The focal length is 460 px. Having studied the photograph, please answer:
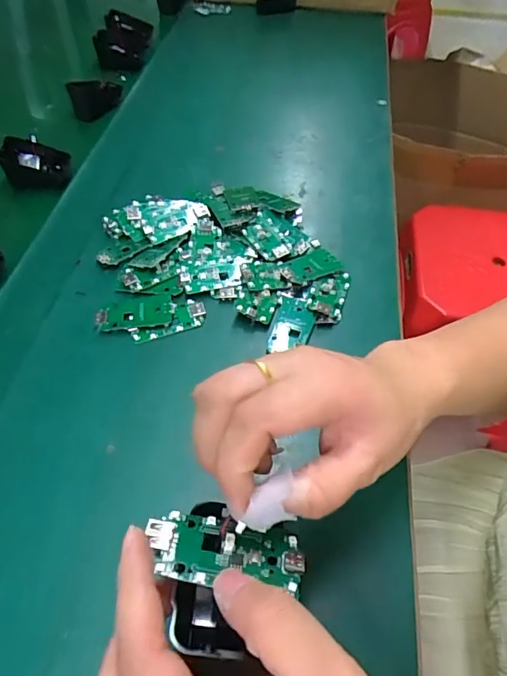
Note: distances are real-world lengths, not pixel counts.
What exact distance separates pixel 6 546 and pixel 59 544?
31 millimetres

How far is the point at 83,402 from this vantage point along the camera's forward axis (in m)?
0.34

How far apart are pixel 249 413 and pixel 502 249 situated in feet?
2.74

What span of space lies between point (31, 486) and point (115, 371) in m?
0.10

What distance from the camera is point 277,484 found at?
183mm

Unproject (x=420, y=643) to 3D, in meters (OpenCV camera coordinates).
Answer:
(0.097, 0.178, 0.271)

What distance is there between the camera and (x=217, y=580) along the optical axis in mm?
171

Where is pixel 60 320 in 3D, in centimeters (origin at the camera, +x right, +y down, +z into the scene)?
(-16.0, -1.5, 38.5)

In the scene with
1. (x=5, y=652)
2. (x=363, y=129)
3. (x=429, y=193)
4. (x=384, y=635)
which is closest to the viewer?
(x=5, y=652)

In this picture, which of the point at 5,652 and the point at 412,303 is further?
the point at 412,303

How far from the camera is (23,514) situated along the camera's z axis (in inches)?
11.62

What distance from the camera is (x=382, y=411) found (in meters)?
0.19

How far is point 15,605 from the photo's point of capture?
0.27 metres

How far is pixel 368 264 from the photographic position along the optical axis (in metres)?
0.44

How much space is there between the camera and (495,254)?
0.84m

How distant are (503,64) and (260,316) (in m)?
1.69

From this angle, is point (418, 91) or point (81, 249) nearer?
point (81, 249)

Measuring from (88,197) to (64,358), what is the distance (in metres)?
0.21

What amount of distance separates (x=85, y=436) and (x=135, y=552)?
178 millimetres

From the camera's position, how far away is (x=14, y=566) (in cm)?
27.8

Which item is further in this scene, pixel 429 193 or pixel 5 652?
pixel 429 193

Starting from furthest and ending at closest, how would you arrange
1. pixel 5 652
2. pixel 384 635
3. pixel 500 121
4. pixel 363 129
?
pixel 500 121 > pixel 363 129 > pixel 384 635 > pixel 5 652

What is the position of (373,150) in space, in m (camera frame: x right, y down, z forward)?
(0.145, -0.226, 0.561)
